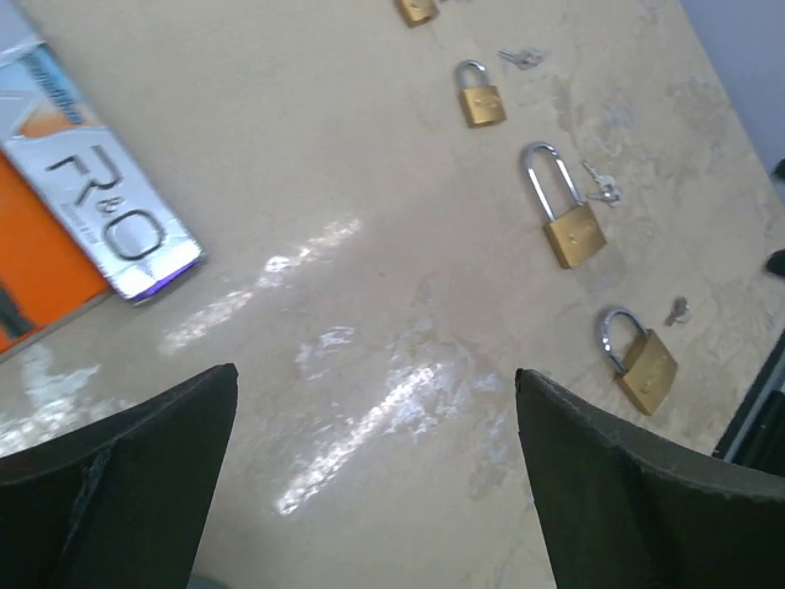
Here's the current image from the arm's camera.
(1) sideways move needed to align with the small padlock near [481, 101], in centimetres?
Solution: right: 7.9
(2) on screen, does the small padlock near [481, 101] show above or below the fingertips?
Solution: above
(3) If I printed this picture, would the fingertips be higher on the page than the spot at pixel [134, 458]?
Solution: yes
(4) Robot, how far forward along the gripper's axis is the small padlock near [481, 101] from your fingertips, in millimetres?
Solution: 314
